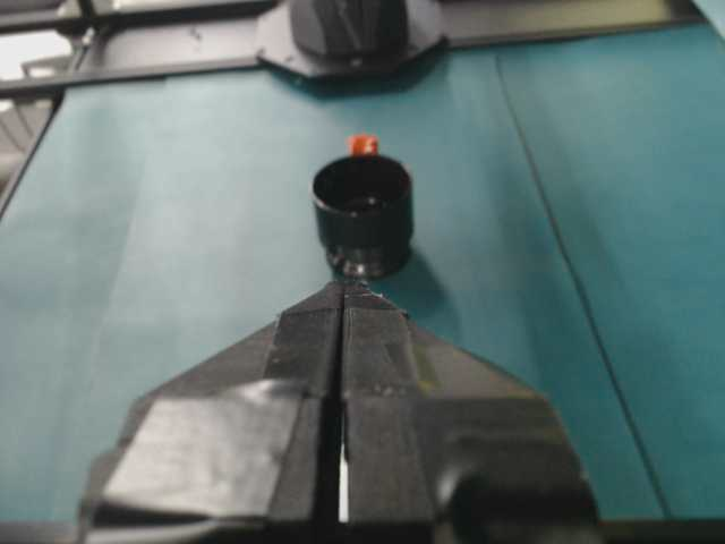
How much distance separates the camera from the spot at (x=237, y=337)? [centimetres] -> Looks like 48.1 centimetres.
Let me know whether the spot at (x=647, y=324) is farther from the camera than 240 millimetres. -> Yes.
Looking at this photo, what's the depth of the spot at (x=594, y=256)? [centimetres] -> The depth is 51.7 centimetres.
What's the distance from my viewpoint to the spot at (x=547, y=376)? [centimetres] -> Roughly 44.0 centimetres from the viewpoint.
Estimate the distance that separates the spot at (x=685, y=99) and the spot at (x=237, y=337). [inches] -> 19.1 inches
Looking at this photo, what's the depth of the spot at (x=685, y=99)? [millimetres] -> Approximately 672 millimetres.
